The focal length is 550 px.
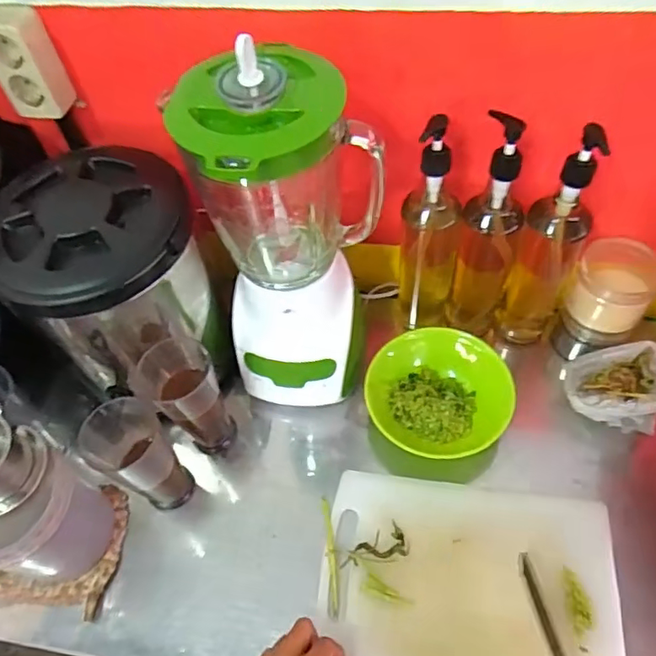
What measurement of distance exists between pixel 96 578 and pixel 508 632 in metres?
0.447

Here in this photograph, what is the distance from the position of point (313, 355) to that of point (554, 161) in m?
0.342

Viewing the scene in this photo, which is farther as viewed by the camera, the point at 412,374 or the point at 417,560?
the point at 412,374

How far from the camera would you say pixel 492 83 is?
1.745ft

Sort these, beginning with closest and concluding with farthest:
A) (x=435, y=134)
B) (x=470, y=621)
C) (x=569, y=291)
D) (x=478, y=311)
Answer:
1. (x=435, y=134)
2. (x=470, y=621)
3. (x=569, y=291)
4. (x=478, y=311)

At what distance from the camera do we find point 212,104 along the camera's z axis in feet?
1.482

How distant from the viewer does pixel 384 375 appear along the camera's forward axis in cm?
69.8

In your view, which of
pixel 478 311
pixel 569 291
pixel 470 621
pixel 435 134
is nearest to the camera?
pixel 435 134

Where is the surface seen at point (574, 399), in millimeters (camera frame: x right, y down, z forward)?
(295, 85, 658)

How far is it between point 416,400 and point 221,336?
0.853ft

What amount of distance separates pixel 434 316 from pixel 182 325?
0.338m

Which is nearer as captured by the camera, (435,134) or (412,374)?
(435,134)

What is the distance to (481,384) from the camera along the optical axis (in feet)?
2.255

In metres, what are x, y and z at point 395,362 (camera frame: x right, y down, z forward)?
(0.087, 0.045, 0.706)

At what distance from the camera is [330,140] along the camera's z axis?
0.457 metres

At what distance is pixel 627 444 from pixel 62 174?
740mm

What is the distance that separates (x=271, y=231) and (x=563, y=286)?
0.349m

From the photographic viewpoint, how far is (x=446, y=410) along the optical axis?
0.666 m

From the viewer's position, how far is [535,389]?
0.790 metres

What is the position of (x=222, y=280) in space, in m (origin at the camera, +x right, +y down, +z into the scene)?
(-0.133, -0.060, 0.691)

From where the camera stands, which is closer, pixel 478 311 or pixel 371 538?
pixel 371 538

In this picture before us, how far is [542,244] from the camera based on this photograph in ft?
1.960

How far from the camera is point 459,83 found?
53.8cm
